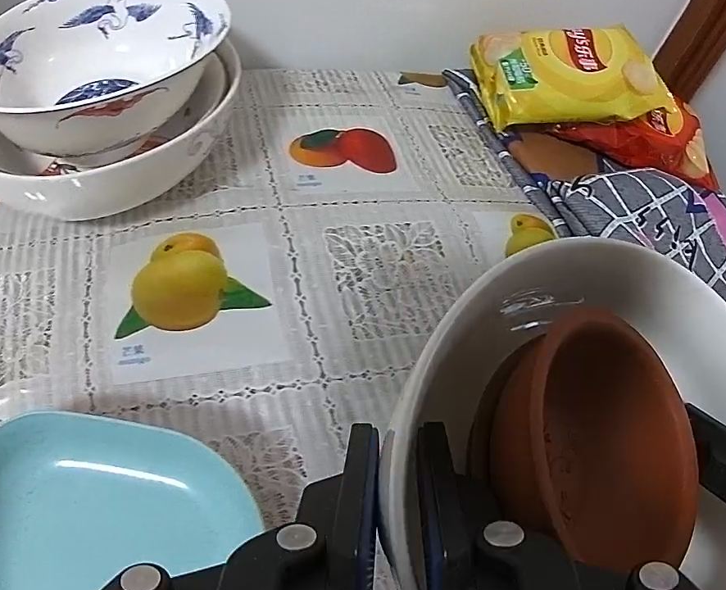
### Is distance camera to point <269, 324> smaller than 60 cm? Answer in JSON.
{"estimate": true}

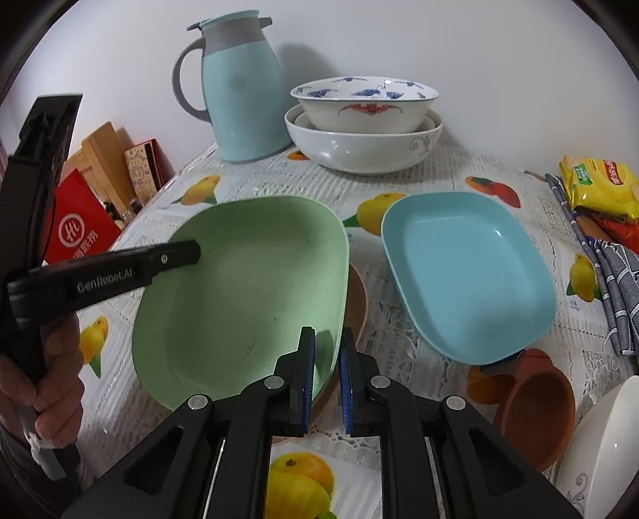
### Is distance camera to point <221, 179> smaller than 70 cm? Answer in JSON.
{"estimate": true}

